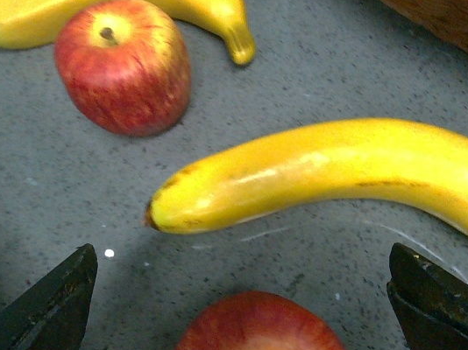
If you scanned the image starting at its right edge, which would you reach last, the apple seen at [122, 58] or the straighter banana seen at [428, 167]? The apple.
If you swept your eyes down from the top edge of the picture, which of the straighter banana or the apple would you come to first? The apple.
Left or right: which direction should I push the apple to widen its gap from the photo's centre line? Left.
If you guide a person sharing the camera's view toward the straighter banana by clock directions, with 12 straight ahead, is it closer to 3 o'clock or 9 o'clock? 3 o'clock.
